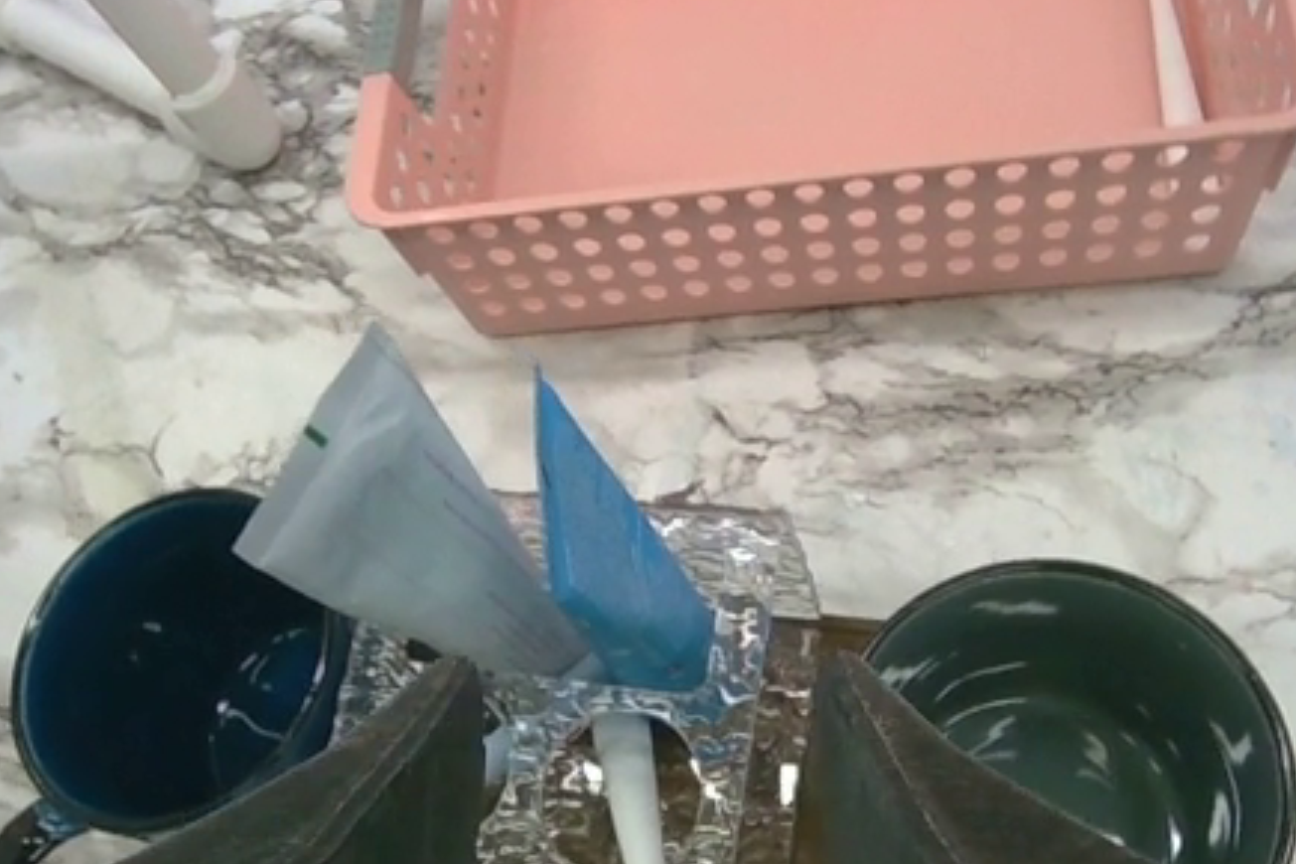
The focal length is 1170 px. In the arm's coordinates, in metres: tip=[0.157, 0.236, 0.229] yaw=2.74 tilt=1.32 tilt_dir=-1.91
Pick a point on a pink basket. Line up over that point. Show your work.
Pink basket: at (776, 61)
Spot straight below the gripper: (793, 848)
Error right in the image: about -0.006 m
Error up in the image: about 0.321 m
Image right, in the arm's axes = (cos(yaw), sin(yaw)) = (cos(2.74), sin(2.74)) = (-0.920, 0.391)
Image up, in the arm's axes = (-sin(yaw), cos(yaw)) = (-0.391, -0.920)
Move = error right * image right + error up * image up = -0.006 * (-0.920, 0.391) + 0.321 * (-0.391, -0.920) = (-0.120, -0.298) m
Goal = tip + move = (0.157, 0.236) + (-0.120, -0.298) = (0.037, -0.062) m
Length of the move = sqrt((-0.120)^2 + (-0.298)^2) = 0.321 m
Lined up before the move (within 0.02 m)? 0.321 >= 0.02, so no
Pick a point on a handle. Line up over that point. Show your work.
Handle: at (40, 829)
Spot straight below the gripper: (793, 848)
Error right in the image: about -0.183 m
Error up in the image: about 0.010 m
Image right, in the arm's axes = (cos(yaw), sin(yaw)) = (cos(2.74), sin(2.74)) = (-0.920, 0.391)
Image up, in the arm's axes = (-sin(yaw), cos(yaw)) = (-0.391, -0.920)
Move = error right * image right + error up * image up = -0.183 * (-0.920, 0.391) + 0.010 * (-0.391, -0.920) = (0.164, -0.081) m
Goal = tip + move = (0.157, 0.236) + (0.164, -0.081) = (0.321, 0.155) m
Length of the move = sqrt(0.164^2 + (-0.081)^2) = 0.183 m
Lined up before the move (within 0.02 m)? 0.183 >= 0.02, so no
